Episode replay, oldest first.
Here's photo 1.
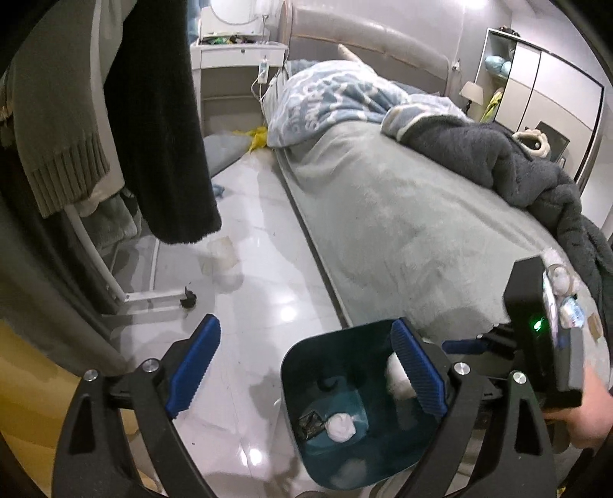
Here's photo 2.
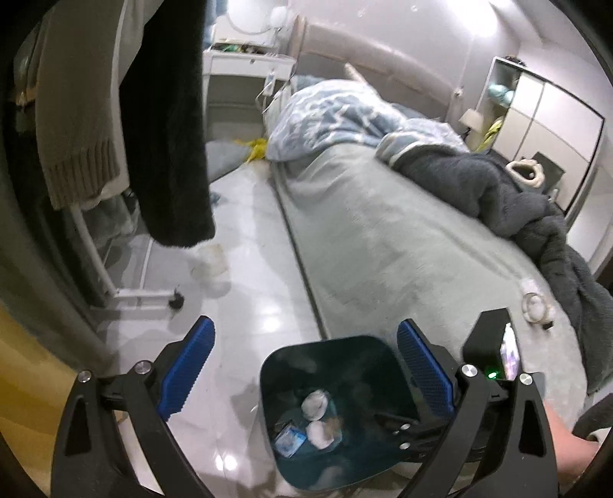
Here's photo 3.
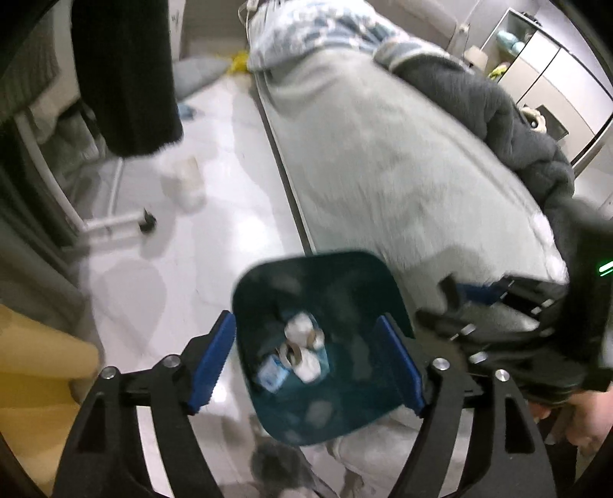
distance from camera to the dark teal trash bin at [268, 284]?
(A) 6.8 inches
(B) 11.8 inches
(B)
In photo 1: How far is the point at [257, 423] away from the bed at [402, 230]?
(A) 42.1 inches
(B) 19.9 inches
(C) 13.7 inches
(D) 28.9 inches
(B)
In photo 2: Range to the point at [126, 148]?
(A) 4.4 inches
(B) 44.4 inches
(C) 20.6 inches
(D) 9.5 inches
(D)
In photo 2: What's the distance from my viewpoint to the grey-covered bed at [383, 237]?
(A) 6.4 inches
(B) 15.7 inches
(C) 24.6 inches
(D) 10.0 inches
(B)
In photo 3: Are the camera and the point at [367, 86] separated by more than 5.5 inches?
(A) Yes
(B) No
(A)
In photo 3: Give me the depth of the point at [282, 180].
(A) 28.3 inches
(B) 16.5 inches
(A)
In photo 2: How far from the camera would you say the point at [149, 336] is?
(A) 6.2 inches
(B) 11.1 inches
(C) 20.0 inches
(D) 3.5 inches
(C)
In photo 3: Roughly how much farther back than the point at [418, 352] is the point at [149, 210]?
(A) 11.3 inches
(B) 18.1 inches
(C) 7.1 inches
(B)
